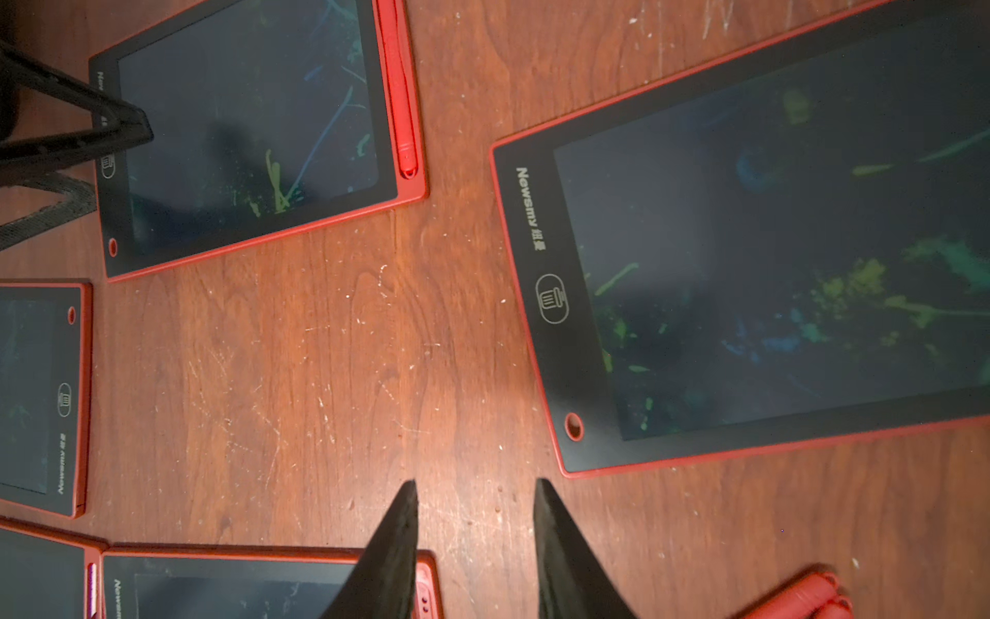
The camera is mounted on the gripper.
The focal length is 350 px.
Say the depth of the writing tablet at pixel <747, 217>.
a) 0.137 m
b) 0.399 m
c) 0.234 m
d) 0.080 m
a
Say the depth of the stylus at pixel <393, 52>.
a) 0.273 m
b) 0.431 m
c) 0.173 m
c
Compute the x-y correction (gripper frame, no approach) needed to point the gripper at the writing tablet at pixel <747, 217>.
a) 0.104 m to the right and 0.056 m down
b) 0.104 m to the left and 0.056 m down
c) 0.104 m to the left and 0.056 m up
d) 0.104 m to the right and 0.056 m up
d
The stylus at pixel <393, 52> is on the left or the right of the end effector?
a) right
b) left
b
